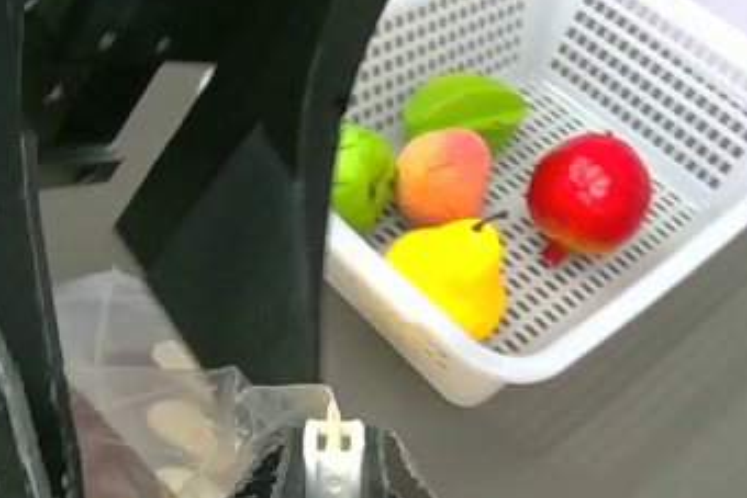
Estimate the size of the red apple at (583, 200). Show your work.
True size ≈ 7.5 cm
Edge pixels: (547, 237), (634, 150)
Size in pixels = √((634 - 547)² + (237 - 150)²) = 123 px
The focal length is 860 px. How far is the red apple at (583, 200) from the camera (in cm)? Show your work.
Distance from the camera = focal length · true size / size in pixels = 860 · 7.5 / 123 = 52.4 cm
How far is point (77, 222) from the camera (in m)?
0.552
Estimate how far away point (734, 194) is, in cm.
60.5
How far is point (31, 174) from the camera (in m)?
0.124
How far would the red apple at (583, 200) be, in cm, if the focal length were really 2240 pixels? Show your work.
Distance from the camera = focal length · true size / size in pixels = 2240 · 7.5 / 123 = 136.6 cm
